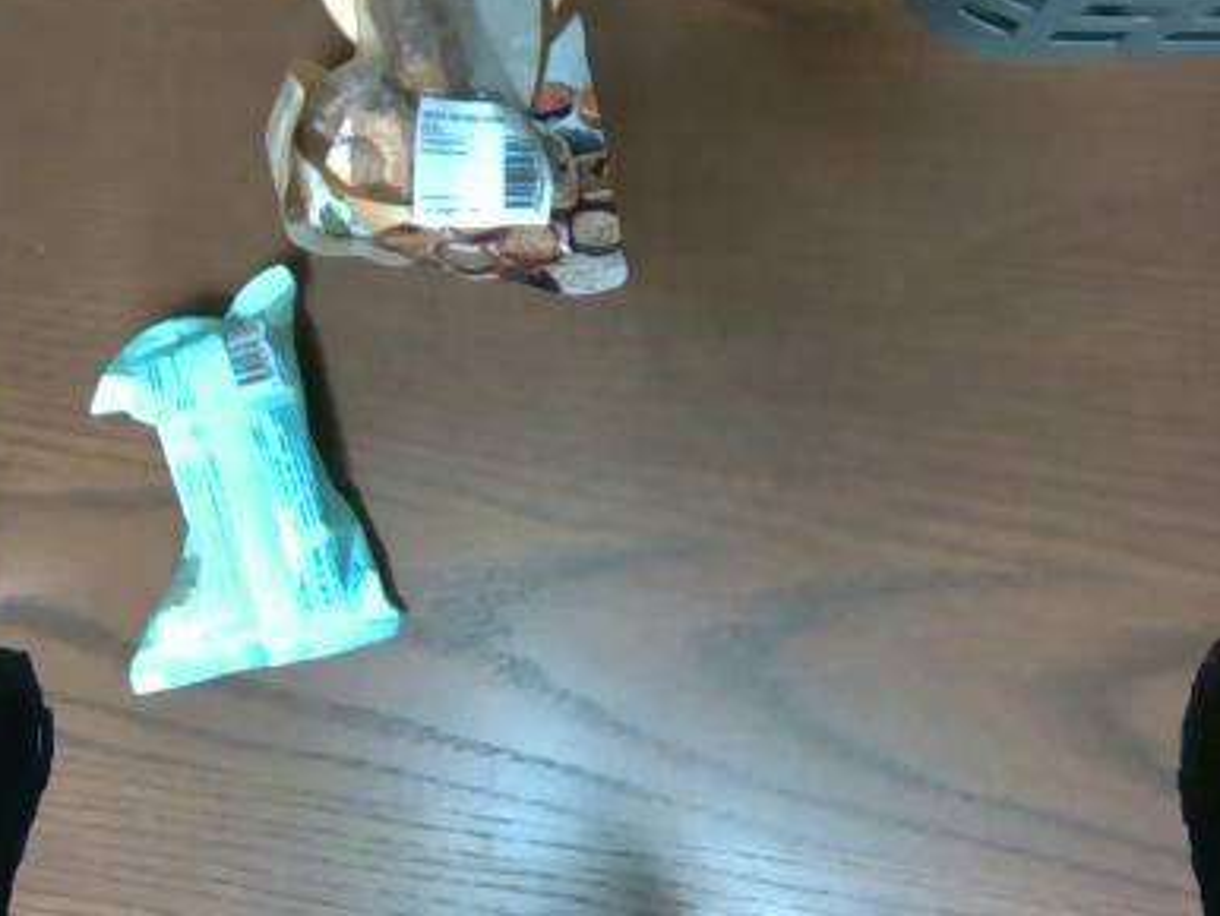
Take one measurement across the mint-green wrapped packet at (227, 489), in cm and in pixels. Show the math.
Real size ≈ 11.7 cm
Opposite edges: (185, 317), (271, 663)
Apparent size = √((271 - 185)² + (663 - 317)²) = 357 px
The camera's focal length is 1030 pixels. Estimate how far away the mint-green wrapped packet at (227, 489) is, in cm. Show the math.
Depth = focal length × real size / apparent size = 1030 × 11.7 / 357 = 33.8 cm
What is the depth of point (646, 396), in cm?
35.1
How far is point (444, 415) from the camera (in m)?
0.358
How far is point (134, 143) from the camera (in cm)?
37.9
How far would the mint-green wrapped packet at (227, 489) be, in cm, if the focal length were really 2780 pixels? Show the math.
Depth = focal length × real size / apparent size = 2780 × 11.7 / 357 = 91.1 cm
